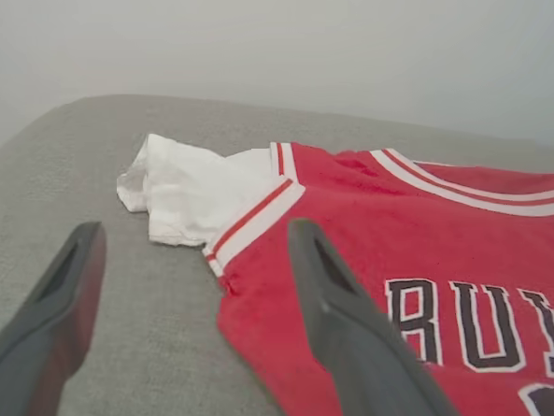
The point at <447, 305> sits 24.3 cm from the camera.
Between the point at <527, 336> and the point at <523, 92>, the one lying at greater depth is the point at <523, 92>.
The picture puts the point at <257, 353> at a depth of 21.8 cm.
In terms of distance to the camera, between the point at <405, 6> and the point at <176, 240> the larger belongs to the point at <405, 6>.
The distance between the camera and the point at <388, 279> comes out to 25.5 cm.
